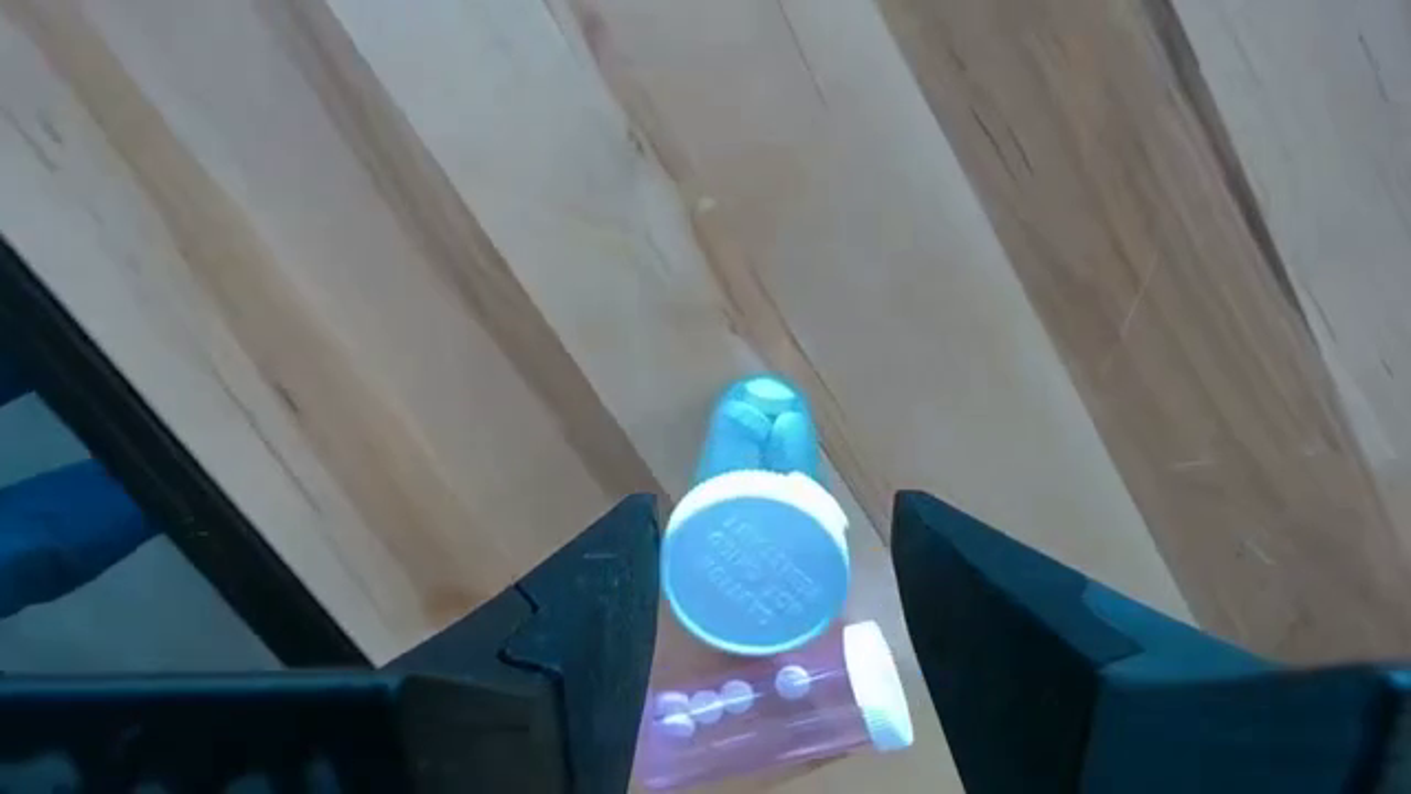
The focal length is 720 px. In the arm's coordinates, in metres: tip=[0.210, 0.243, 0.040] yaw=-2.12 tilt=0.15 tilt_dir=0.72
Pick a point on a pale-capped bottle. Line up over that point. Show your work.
Pale-capped bottle: at (757, 567)
Where the gripper would land: (789, 517)
Error right in the picture ≈ -0.004 m
Error up in the picture ≈ -0.003 m
Picture right, in the arm's axes = (cos(yaw), sin(yaw)) = (cos(-2.12), sin(-2.12)) = (-0.522, -0.853)
Picture up, in the arm's axes = (-sin(yaw), cos(yaw)) = (0.853, -0.522)
Move = error right · picture right + error up · picture up = -0.004 · (-0.522, -0.853) + (-0.003) · (0.853, -0.522) = (0.000, 0.005) m
Target = tip + move = (0.210, 0.243) + (0.000, 0.005) = (0.210, 0.248) m
Distance to move = √(0.000² + 0.005²) = 0.005 m
Already lined up (within 0.02 m)? 0.005 < 0.02, so yes
